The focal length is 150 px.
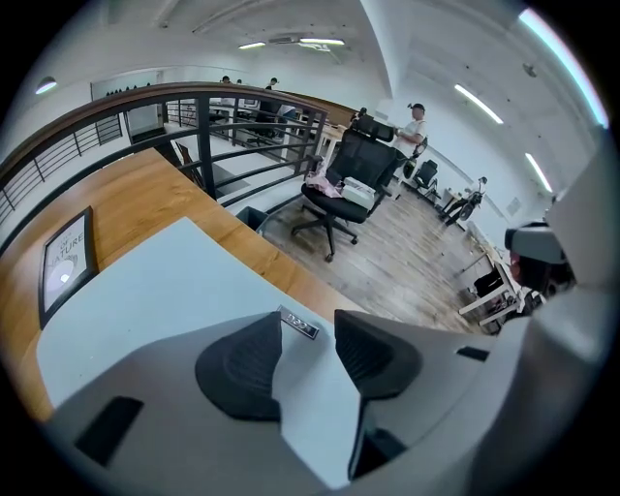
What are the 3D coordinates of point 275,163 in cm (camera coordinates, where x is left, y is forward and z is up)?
(47.0, 202.4, 121.1)

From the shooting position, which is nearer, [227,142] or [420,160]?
[227,142]

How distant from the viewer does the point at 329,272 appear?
112.2cm

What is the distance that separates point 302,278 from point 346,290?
96.1 centimetres

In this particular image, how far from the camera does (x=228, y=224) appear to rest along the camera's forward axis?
0.221m

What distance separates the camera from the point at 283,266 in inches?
8.08

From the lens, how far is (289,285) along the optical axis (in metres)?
0.191

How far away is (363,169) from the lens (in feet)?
3.835

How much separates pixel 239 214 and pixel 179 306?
0.892 m

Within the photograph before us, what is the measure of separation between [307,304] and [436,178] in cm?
559.4

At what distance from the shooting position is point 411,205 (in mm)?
2845

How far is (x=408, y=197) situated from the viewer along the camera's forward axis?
127.57 inches

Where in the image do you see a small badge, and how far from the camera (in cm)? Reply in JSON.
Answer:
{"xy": [298, 325], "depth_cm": 11.0}

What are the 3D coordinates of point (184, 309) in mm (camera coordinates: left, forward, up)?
(96, 89, -52)

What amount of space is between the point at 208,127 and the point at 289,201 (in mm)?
1058

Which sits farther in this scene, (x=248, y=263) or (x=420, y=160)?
(x=420, y=160)

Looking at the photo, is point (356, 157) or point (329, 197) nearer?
point (329, 197)

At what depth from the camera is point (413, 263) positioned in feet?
4.964
